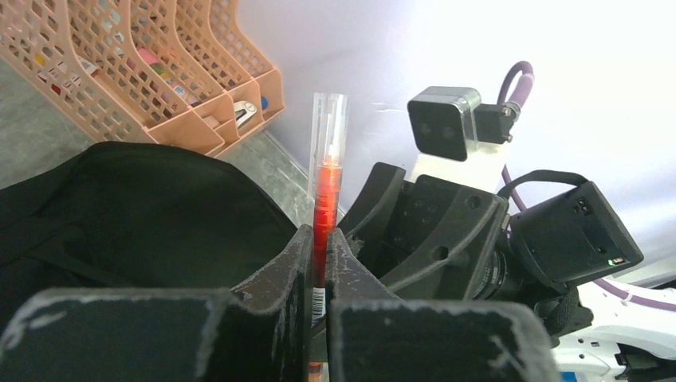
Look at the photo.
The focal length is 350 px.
depth reading for pixel column 135, row 203:
0.36 metres.
depth reading for pixel column 234, row 202:
0.42 metres.
depth reading for pixel column 631, row 217:
0.57 metres.
depth reading for pixel column 358, row 291:
0.08 metres.
depth reading for pixel column 433, row 313:
0.03 metres.
